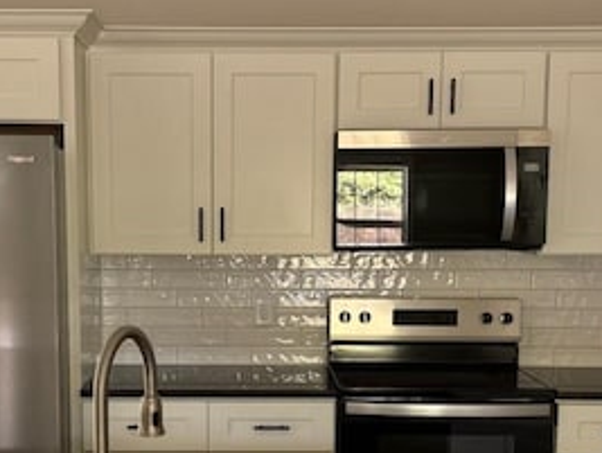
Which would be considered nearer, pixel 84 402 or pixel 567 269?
pixel 84 402

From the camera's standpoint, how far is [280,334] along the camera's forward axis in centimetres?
372

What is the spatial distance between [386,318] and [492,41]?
1098 millimetres

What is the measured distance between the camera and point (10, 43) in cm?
313

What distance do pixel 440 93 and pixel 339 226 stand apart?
594 mm

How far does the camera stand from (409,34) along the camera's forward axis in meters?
3.43

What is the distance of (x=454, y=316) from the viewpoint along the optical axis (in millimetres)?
3686

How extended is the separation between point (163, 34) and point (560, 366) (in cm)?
201

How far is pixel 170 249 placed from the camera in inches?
134

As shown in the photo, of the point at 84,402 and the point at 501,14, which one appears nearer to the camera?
the point at 84,402

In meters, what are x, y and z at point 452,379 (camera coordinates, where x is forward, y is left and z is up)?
(3.37, -0.55, -0.57)

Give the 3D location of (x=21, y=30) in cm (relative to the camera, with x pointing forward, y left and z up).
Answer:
(313, 94, 65)

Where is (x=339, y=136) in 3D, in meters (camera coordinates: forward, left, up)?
(3.37, -0.13, 0.31)

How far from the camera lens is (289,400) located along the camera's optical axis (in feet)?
10.2

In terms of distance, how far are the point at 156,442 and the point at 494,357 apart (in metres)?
1.42

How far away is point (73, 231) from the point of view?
313 centimetres

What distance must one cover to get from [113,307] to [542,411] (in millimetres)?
1694

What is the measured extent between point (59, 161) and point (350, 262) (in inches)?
49.4

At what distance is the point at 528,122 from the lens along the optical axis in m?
3.44

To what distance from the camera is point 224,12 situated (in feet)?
12.2

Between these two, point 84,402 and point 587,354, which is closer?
point 84,402
